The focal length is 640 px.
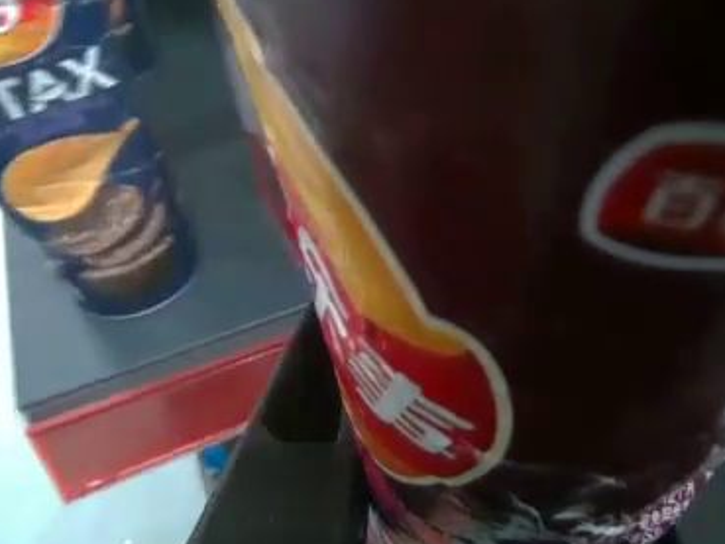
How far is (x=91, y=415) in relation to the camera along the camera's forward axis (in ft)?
0.924

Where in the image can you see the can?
[621, 181]

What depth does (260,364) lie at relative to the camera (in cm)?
29.4

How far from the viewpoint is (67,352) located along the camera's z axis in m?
0.294

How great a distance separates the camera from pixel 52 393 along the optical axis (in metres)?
0.280

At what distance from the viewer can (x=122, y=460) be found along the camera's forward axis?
295 mm

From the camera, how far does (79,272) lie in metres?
0.282

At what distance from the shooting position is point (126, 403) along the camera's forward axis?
28.4cm

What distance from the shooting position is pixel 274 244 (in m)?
0.331
